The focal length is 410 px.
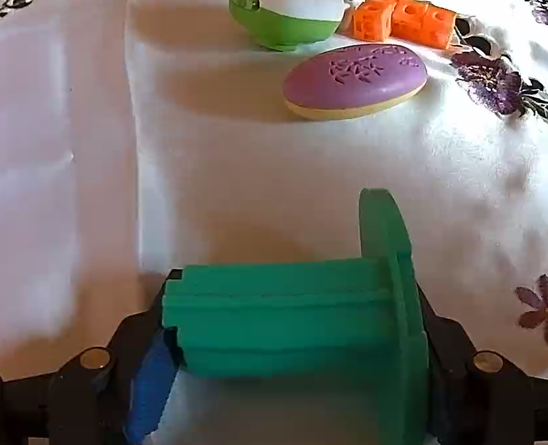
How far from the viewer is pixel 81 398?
66 mm

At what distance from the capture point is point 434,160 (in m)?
0.17

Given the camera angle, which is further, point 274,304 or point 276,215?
point 276,215

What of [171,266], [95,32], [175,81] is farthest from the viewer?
[95,32]

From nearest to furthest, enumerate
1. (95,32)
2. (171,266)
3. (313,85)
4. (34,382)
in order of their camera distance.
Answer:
1. (34,382)
2. (171,266)
3. (313,85)
4. (95,32)

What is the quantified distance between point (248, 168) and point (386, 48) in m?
0.09

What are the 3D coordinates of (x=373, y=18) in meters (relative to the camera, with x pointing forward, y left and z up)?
(0.218, -0.060, 0.121)

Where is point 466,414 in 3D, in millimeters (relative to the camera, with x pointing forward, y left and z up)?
(66, -36, -38)

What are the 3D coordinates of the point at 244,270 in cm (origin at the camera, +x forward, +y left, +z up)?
(10.3, 0.7, -1.2)

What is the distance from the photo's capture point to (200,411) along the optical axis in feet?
0.34

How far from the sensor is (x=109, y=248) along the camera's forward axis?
0.437ft

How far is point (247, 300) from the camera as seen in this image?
3.77 inches

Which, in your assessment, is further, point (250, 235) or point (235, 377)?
point (250, 235)

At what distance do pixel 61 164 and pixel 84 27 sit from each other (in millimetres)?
133

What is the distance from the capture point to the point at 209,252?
13.5 centimetres

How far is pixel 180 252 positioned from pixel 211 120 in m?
0.07

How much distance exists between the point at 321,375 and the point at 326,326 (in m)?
0.03

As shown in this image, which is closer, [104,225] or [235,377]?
[235,377]

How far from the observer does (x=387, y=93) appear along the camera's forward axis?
167 millimetres

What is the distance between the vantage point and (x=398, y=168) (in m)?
0.16

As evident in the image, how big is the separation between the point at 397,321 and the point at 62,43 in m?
0.25

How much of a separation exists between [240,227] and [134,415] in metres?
0.08

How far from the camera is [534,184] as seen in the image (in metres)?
0.16
